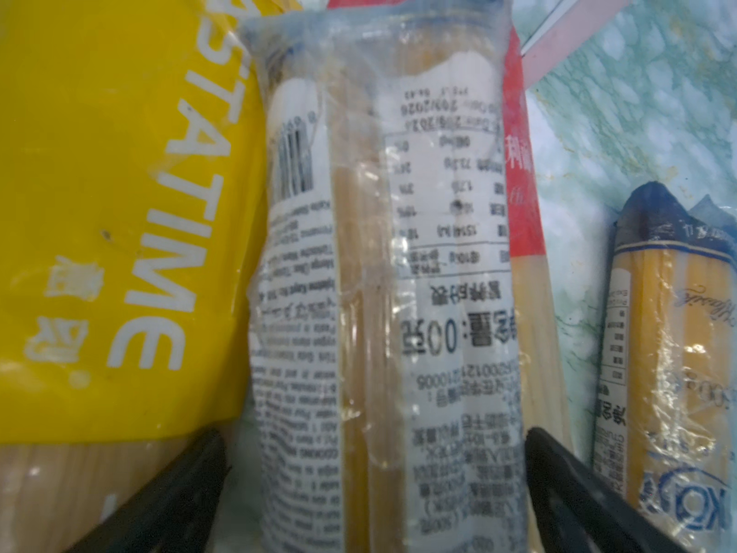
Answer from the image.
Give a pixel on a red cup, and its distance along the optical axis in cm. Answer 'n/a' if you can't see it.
n/a
Please report how much more distance separates the camera from point (661, 187) than from point (492, 71).
6.4cm
In this picture, how far from the camera is point (13, 420)?
6.9cm
Locate a white-labelled bag with one point. Answer 'n/a' if you can't see it.
(385, 287)
